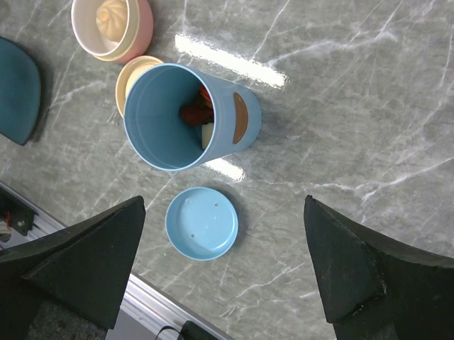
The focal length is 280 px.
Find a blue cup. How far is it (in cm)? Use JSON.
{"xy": [161, 137], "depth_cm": 33.7}
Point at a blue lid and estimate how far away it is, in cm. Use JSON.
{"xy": [201, 216], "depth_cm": 44.2}
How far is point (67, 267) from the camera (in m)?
0.082
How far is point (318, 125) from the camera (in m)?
0.369
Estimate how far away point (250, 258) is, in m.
0.438
